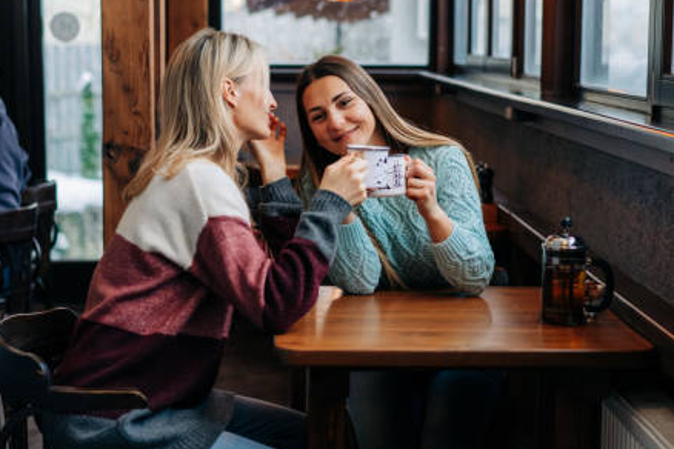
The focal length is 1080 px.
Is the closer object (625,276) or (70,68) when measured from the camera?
(625,276)

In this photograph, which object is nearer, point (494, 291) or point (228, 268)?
point (228, 268)

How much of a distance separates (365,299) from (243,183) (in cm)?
38

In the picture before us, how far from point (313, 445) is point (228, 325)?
0.28 m

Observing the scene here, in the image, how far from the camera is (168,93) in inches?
85.9

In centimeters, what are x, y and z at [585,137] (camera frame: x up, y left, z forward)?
(21, -59, 257)

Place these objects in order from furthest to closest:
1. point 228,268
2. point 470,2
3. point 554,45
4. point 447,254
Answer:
1. point 470,2
2. point 554,45
3. point 447,254
4. point 228,268

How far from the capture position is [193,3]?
19.6ft

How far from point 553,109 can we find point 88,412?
57.0 inches

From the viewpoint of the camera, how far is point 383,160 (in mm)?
2208

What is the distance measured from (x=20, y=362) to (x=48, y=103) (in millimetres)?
4258

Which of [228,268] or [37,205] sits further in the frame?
[37,205]

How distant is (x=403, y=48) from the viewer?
639 cm

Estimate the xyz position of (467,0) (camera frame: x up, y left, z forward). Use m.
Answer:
(1.18, -0.69, 5.70)

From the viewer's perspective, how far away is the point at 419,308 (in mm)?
2313

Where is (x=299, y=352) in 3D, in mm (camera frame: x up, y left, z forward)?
(-232, 68, 1949)

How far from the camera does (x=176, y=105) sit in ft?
7.08

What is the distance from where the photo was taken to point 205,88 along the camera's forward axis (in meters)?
2.14

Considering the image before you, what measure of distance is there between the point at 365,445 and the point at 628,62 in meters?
1.19

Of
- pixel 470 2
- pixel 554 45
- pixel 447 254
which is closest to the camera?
pixel 447 254

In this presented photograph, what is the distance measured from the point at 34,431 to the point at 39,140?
8.14ft

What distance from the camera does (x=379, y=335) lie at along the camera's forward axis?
2.05 meters

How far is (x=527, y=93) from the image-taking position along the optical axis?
3555 mm
